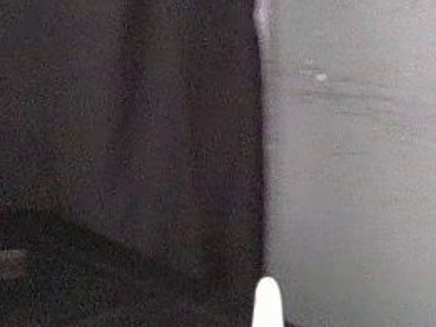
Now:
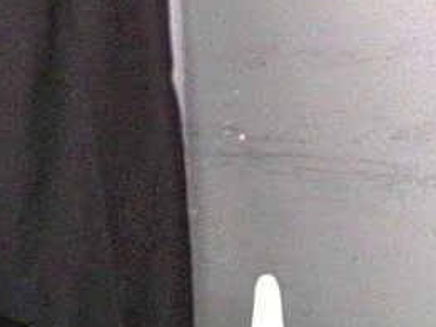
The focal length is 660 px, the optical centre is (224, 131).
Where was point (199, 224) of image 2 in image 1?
[276, 158]
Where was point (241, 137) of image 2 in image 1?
[320, 77]
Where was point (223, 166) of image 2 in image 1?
[301, 104]
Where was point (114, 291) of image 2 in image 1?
[193, 216]
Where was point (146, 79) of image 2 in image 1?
[231, 17]
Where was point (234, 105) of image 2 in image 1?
[315, 46]
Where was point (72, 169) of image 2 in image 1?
[158, 101]
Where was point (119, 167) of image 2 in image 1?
[202, 101]
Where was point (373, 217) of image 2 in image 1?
out of view
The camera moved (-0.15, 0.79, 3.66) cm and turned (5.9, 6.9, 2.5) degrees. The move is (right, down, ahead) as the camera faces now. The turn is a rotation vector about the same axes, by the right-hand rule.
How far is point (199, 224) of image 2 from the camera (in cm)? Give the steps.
Same point in image 1: (276, 158)
Lens distortion: small
Corrected for the turn = (276, 158) rotated by (-5.9, -6.9, -2.5) degrees = (199, 226)
Parallax in y = 226 - 224 = 2 px, too small to triangulate
Depth by eye: about 93.5 cm
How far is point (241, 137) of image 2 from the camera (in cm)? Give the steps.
Same point in image 1: (320, 77)
Lens distortion: small
Corrected for the turn = (320, 77) rotated by (-5.9, -6.9, -2.5) degrees = (239, 143)
Parallax in y = 143 - 137 = 6 px, too small to triangulate
Depth by eye: about 87.6 cm
